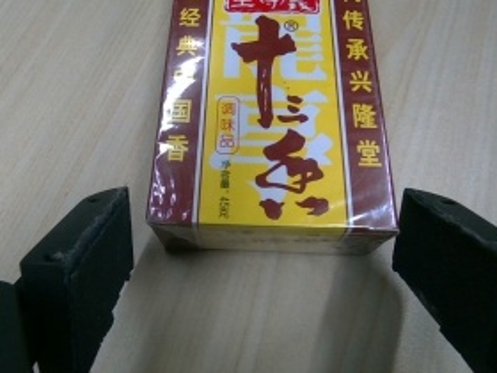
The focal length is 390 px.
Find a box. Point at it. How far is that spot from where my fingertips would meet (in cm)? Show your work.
Where the fingertips would meet: pixel (263, 214), depth ≈ 11.4 cm
Box: pixel (274, 183), depth ≈ 9.3 cm
Ahead = object depth - fingertip depth = 9.3 - 11.4 = -2.1 cm
Right of the fingertips ≈ 0.1 cm
Down from the fingertips ≈ -0.9 cm
Total distance = √(ahead² + right² + down²) = √((-2.1)² + 0.1² + (-0.9)²) = 2.3 cm
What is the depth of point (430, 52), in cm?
13.9
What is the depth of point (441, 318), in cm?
7.8
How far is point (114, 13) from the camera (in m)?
0.146
